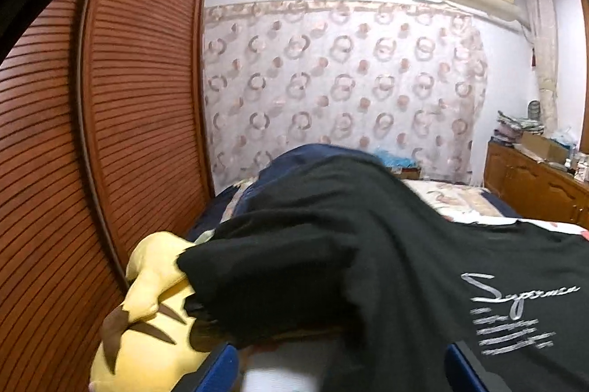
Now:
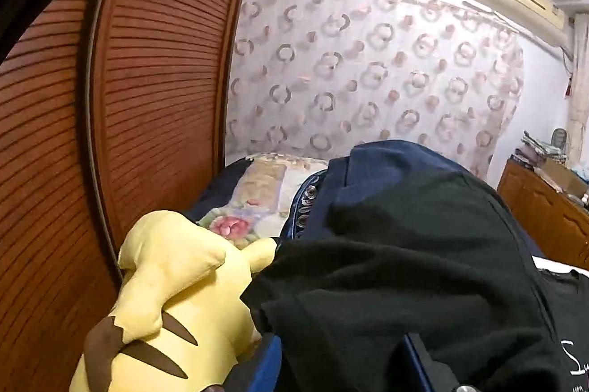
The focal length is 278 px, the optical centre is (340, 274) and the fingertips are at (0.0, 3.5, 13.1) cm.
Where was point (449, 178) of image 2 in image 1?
[327, 161]
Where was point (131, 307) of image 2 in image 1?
[134, 298]
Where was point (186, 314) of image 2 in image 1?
[176, 303]
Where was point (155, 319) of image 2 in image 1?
[152, 304]
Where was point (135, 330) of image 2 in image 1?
[137, 312]
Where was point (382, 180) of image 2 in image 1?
[283, 175]
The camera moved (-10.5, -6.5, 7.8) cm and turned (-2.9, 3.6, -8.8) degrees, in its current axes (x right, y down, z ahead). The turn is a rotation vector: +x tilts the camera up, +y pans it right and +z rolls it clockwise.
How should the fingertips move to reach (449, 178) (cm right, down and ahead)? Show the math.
Match in image 1: (327, 161)
Lens distortion: too large to triangulate
Estimated depth ≈ 20.7 cm
Right of the camera ≈ 9.0 cm
Down from the camera ≈ -7.9 cm
From the fingertips = (right, down, depth) - fingertips = (9.0, -7.9, 20.7) - (0.0, 3.5, 13.1) = (9.0, -11.4, 7.6) cm
Would closing now pinch that exact spot? no
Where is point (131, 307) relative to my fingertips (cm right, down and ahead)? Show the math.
Match in image 1: (134, 298)
Lens distortion: too large to triangulate
Estimated depth ≈ 23.4 cm
Right of the camera ≈ -22.4 cm
Down from the camera ≈ 3.6 cm
From the fingertips = (right, down, depth) - fingertips = (-22.4, 3.6, 23.4) - (0.0, 3.5, 13.1) = (-22.4, 0.1, 10.3) cm
Would closing now pinch that exact spot? no
